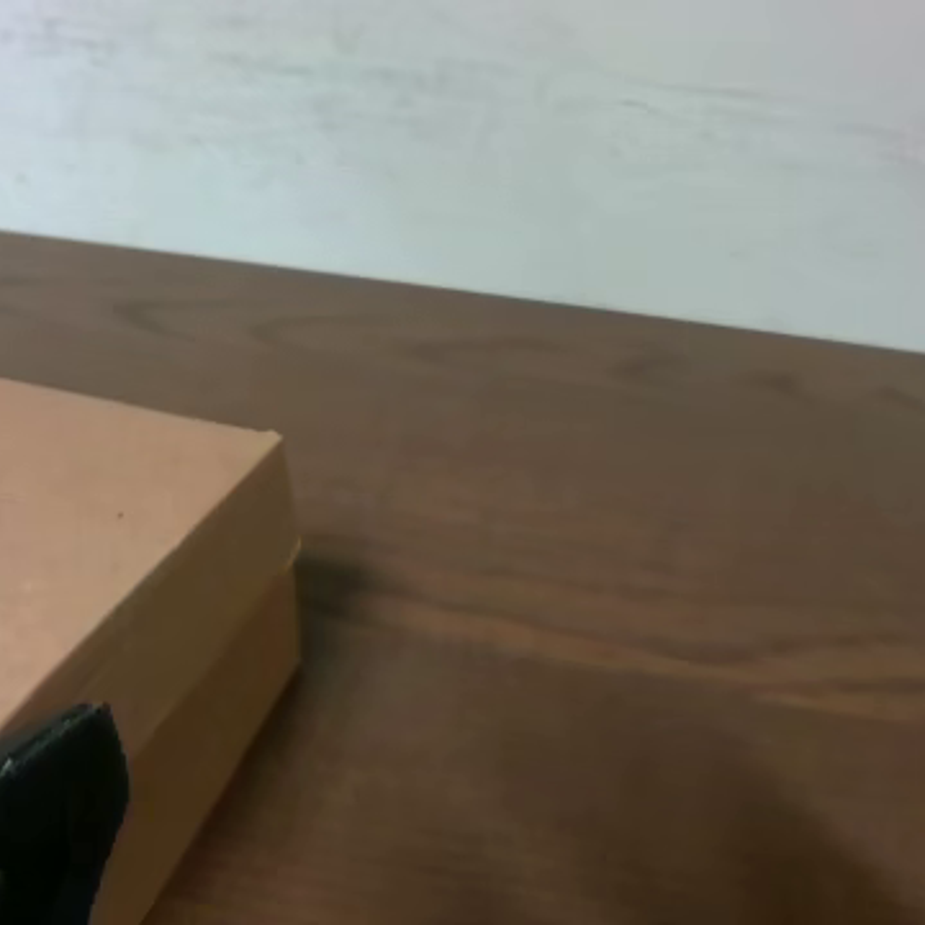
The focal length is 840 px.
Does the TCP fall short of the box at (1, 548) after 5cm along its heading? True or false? True
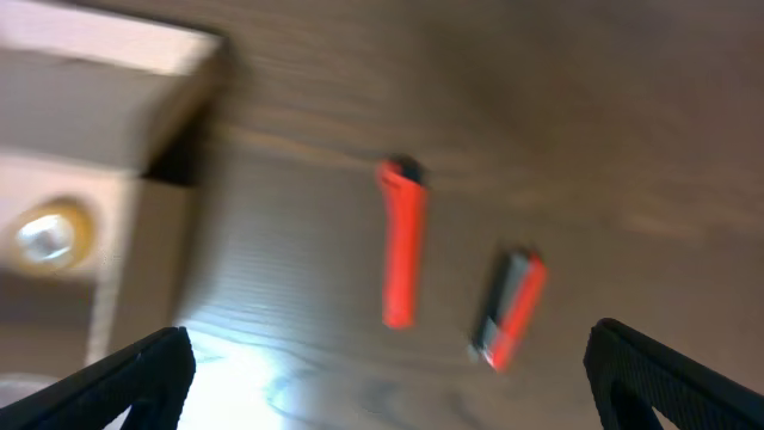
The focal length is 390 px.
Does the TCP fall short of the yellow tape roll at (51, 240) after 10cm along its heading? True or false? True
